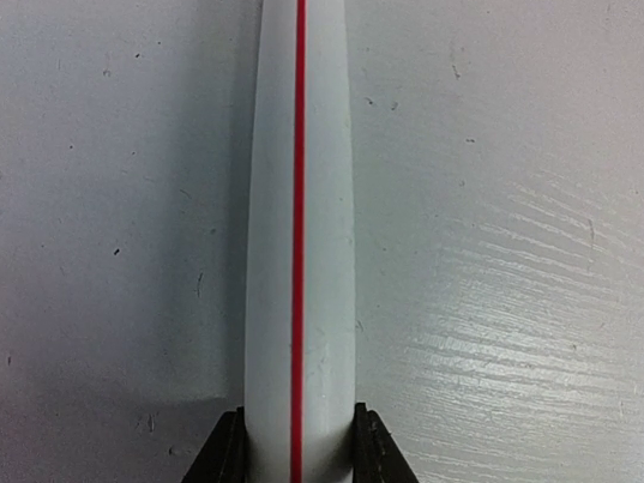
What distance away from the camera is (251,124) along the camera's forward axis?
117mm

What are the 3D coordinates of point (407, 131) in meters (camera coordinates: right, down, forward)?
(0.025, -0.032, 0.116)

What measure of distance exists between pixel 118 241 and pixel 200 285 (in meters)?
0.030

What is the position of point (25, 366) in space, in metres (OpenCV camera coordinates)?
(-0.093, 0.041, 0.102)

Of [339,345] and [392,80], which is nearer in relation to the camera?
[339,345]

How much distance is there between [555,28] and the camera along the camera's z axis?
0.414ft

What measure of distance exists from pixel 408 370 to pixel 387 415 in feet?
0.042

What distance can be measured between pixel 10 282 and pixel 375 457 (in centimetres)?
12.1

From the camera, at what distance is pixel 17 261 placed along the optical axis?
0.108m

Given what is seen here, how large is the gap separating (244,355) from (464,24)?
5.13 inches

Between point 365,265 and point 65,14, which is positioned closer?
point 365,265

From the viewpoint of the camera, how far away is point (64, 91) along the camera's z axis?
0.121 meters

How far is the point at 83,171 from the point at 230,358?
0.076m

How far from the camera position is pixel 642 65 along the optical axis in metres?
0.124

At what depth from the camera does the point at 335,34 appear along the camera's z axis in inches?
4.54

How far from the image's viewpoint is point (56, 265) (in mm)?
108

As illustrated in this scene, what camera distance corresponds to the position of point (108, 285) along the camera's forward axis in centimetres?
10.7

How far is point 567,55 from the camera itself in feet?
0.404

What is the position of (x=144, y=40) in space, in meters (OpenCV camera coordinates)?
(-0.064, -0.072, 0.125)

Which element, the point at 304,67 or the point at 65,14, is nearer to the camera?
the point at 304,67

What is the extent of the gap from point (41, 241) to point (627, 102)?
0.213 metres
